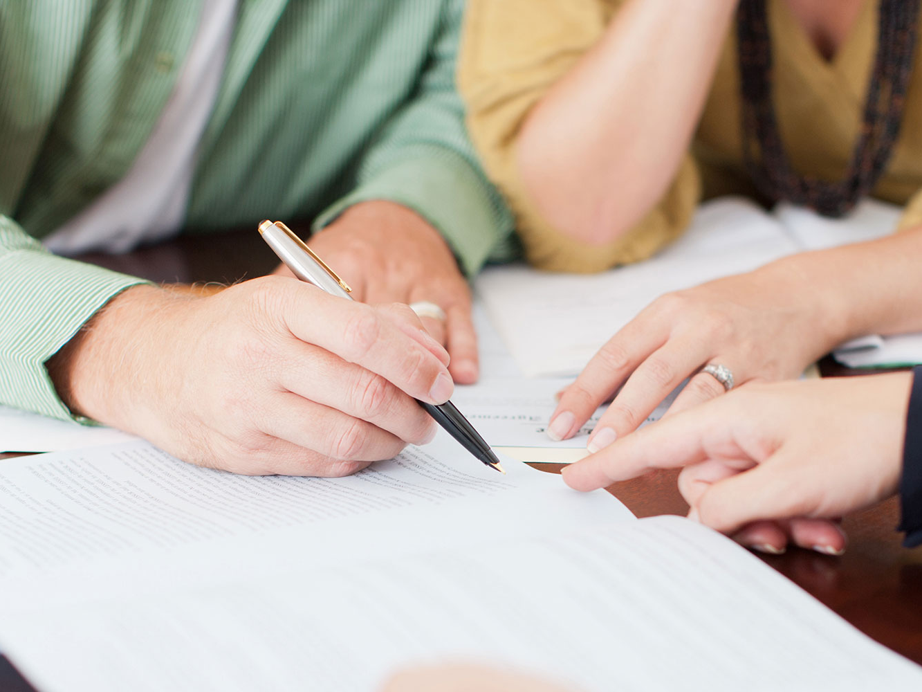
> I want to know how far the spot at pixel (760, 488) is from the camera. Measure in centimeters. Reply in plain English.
41.9 centimeters from the camera.
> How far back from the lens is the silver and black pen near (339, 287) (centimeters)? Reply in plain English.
It's roughly 51.4 centimeters from the lens.
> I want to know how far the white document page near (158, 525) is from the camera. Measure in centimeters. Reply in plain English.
44.0 centimeters from the camera.
